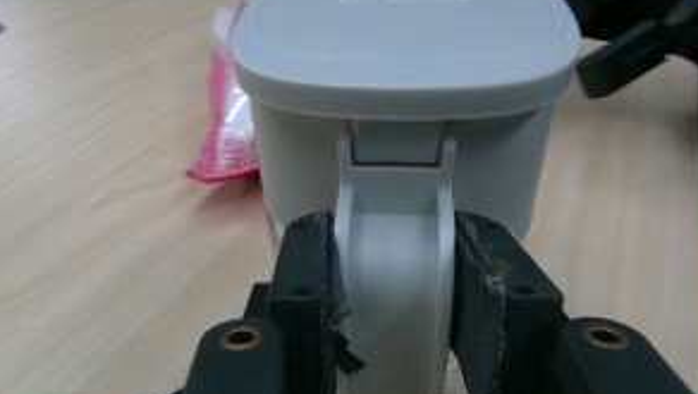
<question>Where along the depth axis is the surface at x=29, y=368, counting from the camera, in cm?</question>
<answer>Depth: 17.4 cm.</answer>
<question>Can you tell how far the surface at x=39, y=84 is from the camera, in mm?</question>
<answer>It's about 338 mm away.</answer>
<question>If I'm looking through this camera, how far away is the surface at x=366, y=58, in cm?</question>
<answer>Roughly 8.8 cm from the viewpoint.</answer>
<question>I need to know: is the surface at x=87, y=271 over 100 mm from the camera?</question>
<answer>yes</answer>
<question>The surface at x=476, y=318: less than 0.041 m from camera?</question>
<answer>no</answer>
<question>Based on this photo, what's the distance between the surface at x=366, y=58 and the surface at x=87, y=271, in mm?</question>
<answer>roughly 173 mm</answer>
